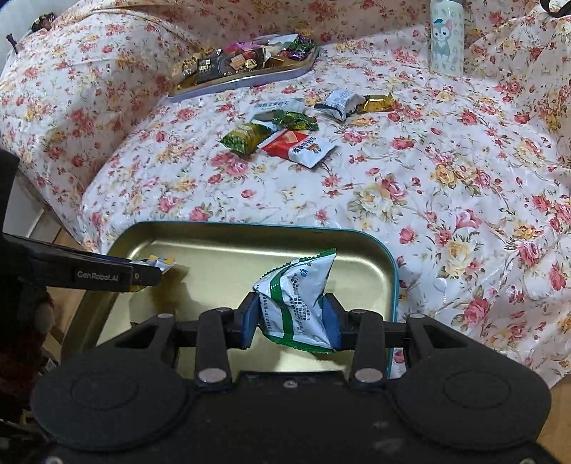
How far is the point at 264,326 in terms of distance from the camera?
5.16 inches

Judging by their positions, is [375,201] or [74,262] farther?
[375,201]

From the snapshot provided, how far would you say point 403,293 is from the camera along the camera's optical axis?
0.199 m

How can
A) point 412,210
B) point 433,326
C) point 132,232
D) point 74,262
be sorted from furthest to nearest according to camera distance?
point 132,232
point 412,210
point 74,262
point 433,326

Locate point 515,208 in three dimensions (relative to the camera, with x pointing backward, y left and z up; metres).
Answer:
(-0.194, -0.219, 0.025)

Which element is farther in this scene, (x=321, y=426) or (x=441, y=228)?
(x=441, y=228)

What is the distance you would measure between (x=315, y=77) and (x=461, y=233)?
1.157ft

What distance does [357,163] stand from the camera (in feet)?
0.875

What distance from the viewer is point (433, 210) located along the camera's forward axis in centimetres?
21.6

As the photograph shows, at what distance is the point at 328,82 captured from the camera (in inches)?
15.22

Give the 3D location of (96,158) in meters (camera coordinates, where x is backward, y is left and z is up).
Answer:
(-0.424, 0.403, 0.155)

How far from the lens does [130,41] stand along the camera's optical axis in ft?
1.291

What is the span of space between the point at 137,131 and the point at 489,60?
2.269 feet

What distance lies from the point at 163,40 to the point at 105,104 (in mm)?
224

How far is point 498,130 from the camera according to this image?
252 millimetres

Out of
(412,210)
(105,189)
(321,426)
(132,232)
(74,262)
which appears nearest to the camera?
(321,426)

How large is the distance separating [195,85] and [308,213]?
39.8 centimetres

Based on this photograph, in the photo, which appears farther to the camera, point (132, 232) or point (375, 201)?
point (132, 232)

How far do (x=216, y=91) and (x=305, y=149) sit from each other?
0.292 m

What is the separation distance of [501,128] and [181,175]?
17.15 inches

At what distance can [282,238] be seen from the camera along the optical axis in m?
0.229

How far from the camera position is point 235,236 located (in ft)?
0.817

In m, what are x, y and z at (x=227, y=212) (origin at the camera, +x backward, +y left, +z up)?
(-0.262, 0.066, 0.022)
